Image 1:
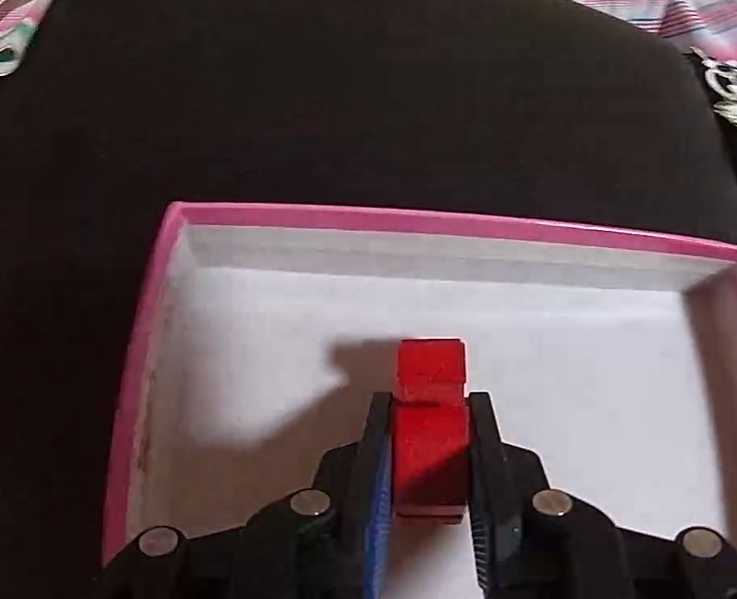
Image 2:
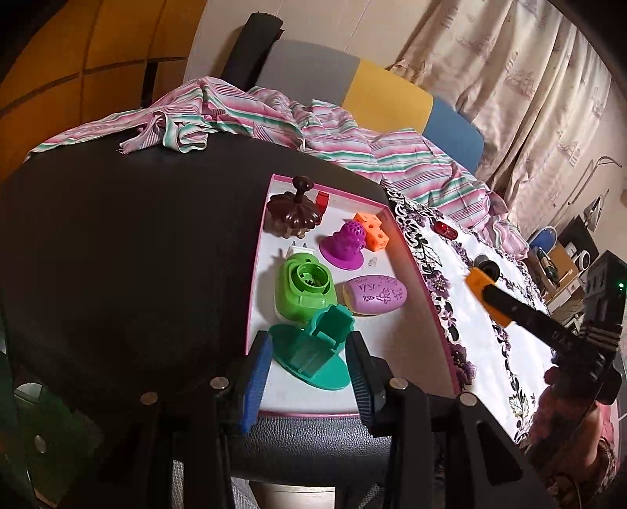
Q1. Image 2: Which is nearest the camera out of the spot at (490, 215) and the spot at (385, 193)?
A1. The spot at (385, 193) is closest.

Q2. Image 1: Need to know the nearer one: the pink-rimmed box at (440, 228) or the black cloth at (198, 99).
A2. Going with the pink-rimmed box.

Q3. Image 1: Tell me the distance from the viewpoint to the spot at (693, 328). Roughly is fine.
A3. It's 6 in away.

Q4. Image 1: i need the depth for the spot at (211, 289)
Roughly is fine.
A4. Looks like 6 in.

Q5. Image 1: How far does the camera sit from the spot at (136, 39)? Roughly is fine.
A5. Looks like 8 in.

